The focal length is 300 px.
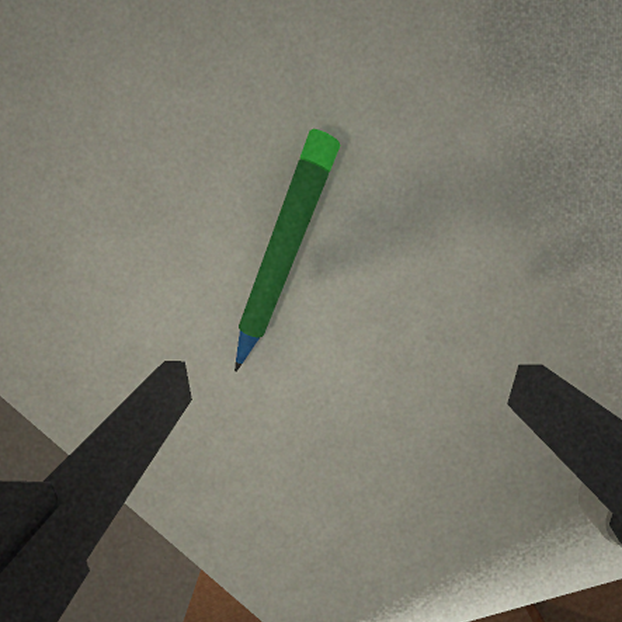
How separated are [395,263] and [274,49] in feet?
0.396

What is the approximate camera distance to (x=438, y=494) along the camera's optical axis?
0.230m

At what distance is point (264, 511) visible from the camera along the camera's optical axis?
242 mm

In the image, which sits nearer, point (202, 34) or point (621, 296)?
point (202, 34)

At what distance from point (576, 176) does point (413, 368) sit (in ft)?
0.434

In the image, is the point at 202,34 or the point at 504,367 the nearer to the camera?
the point at 202,34

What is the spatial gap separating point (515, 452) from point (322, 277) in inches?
7.56

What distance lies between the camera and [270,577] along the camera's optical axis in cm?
26.8

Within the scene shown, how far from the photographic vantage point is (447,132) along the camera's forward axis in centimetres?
15.8

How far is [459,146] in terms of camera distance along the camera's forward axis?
16.0cm

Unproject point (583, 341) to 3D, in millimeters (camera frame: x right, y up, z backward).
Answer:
(168, -20, -188)

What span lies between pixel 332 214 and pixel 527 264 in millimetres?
115

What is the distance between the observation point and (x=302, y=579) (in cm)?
26.7

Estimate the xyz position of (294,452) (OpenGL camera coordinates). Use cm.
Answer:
(-1.3, -11.0, -22.2)

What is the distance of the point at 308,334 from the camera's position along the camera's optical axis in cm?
19.3

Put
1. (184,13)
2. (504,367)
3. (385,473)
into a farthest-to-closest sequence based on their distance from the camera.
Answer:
(385,473) → (504,367) → (184,13)

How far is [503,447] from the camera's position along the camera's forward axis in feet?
0.702
